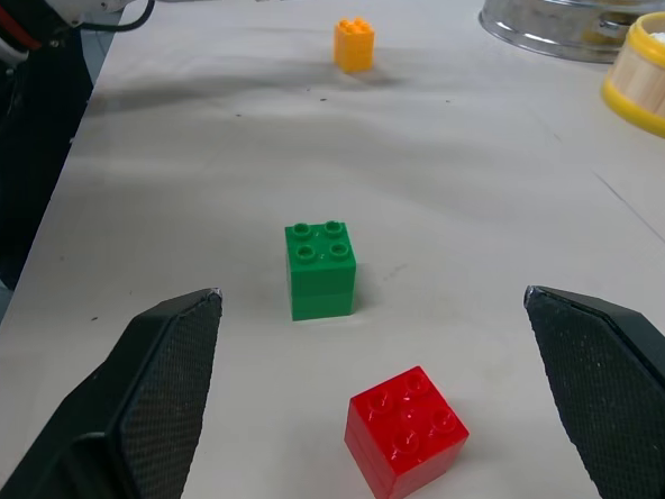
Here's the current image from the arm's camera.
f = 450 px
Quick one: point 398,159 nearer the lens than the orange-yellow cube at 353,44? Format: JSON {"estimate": true}
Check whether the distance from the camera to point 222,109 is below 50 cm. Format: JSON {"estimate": true}
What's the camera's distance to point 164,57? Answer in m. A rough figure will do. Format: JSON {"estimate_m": 0.43}
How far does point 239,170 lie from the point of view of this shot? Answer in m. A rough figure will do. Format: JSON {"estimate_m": 0.30}
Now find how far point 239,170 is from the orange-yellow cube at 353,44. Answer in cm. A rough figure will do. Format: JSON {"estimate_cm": 19}
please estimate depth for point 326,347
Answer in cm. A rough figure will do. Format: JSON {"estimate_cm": 21}
